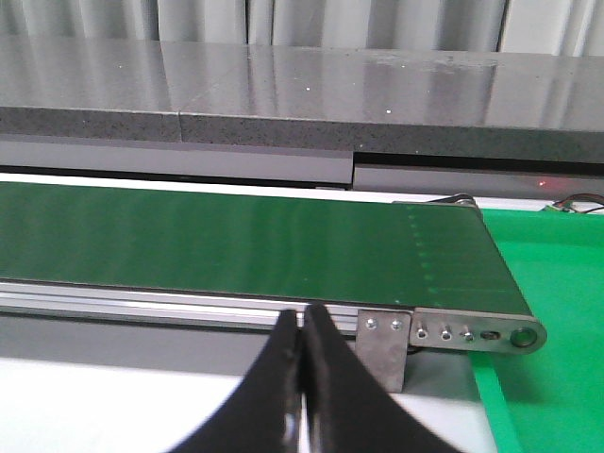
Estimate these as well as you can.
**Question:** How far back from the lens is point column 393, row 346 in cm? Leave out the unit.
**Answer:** 30.5

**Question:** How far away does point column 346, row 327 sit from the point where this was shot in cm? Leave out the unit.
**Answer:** 30.5

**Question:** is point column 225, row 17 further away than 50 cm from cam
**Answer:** yes

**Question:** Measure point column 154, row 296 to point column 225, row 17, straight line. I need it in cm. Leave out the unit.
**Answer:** 102.7

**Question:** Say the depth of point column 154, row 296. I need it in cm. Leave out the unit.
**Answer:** 30.9

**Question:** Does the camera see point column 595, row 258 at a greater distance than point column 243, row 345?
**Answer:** yes

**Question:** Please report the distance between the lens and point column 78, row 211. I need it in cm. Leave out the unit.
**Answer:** 40.0

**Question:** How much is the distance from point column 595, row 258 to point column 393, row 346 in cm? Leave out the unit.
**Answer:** 29.4

